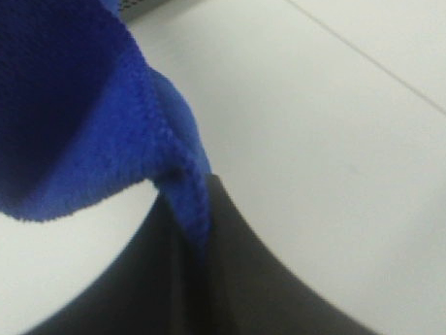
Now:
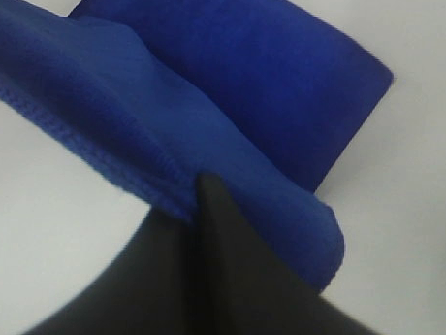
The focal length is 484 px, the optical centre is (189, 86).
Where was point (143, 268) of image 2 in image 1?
on the gripper
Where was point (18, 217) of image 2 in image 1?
[55, 277]
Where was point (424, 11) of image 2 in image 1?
out of view
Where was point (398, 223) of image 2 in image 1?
out of view
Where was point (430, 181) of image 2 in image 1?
out of view
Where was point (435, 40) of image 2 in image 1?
out of view
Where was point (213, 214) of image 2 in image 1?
on the gripper
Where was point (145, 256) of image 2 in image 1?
on the gripper
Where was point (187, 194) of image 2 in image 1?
on the gripper
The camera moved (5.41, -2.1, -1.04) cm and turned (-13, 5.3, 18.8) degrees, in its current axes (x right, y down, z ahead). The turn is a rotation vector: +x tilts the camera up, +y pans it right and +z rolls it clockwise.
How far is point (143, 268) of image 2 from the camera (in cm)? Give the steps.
Match in image 1: it moves with the camera, so can't triangulate
Estimated depth: about 7.7 cm
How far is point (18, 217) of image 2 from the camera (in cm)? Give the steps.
Match in image 1: (55, 277)
Lens distortion: small
Without the rotation = (55, 277) rotated by (13, -5.3, -18.8) degrees = (66, 201)
Shift in x = 66 - 18 = 48 px
Pixels from centre = 66 - 189 = -123 px
Depth = (focal length * move right - pixels from centre * move ahead) / shift = (484 * 5.41 - (-123) * (-1.04)) / 48 = (2618.44 - 127.92) / 48 = 2490.52 / 48 = 51.9 cm
